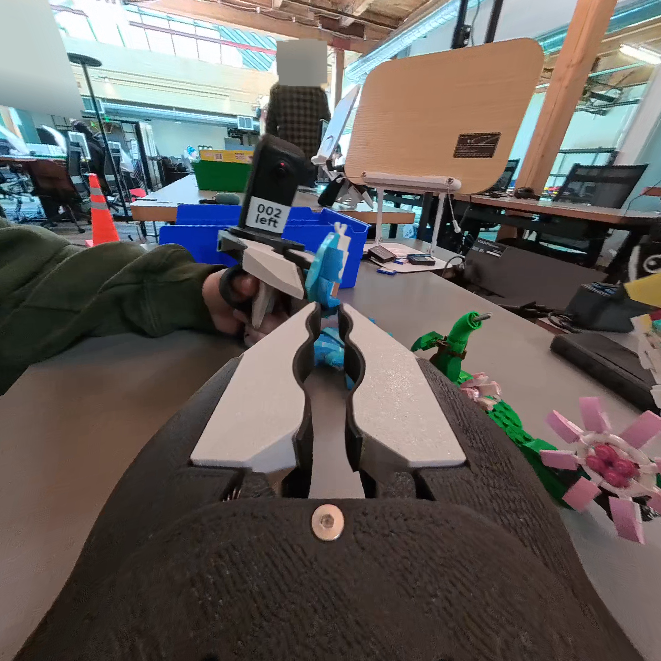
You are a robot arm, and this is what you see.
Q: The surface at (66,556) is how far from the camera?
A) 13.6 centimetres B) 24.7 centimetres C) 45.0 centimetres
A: A)
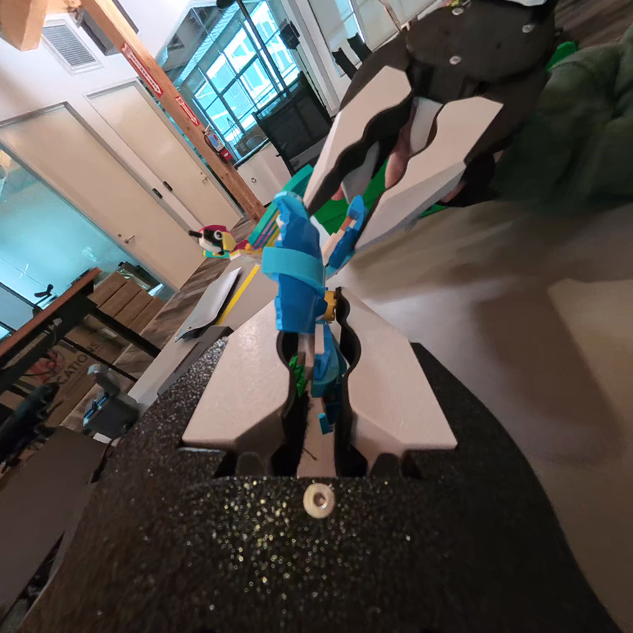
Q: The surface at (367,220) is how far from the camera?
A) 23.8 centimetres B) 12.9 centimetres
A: B)
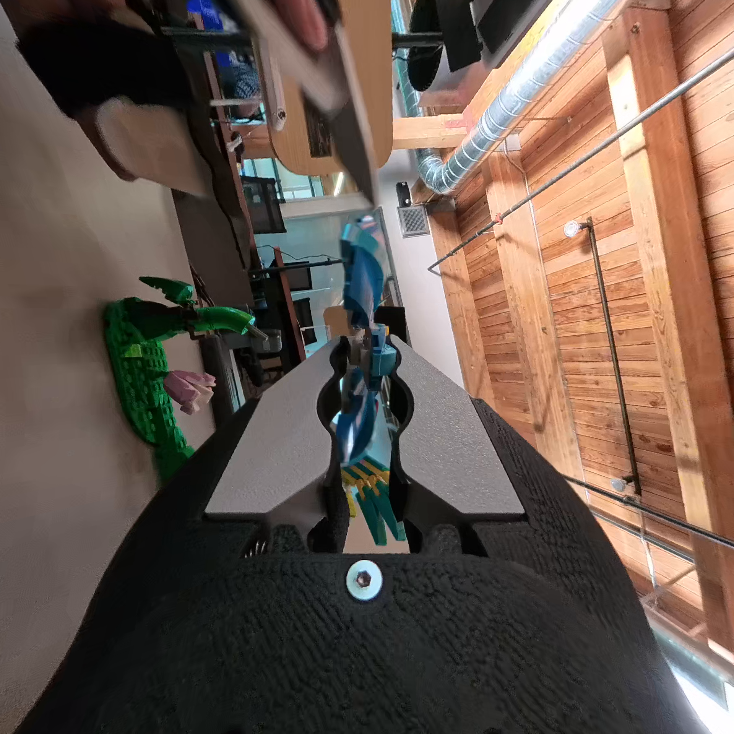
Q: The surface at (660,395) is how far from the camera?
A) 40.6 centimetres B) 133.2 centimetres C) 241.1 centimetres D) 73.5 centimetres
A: C)
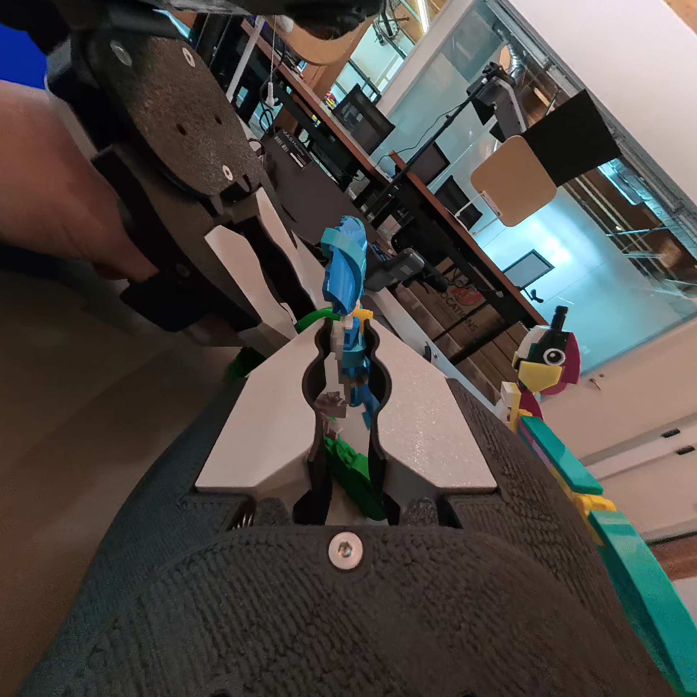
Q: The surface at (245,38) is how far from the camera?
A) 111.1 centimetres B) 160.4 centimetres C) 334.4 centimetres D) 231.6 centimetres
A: B)
